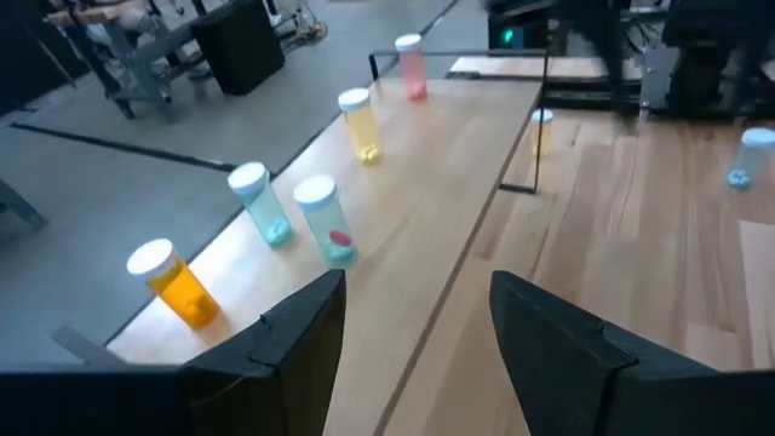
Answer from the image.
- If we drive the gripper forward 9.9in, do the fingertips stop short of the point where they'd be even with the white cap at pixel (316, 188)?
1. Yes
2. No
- 2
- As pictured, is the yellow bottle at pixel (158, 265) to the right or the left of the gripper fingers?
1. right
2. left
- 2
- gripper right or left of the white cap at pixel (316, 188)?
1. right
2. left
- 1
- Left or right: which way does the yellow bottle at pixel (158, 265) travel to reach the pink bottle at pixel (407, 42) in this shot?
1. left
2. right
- 2
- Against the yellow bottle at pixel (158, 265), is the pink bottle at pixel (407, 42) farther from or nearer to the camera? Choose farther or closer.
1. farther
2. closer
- 1
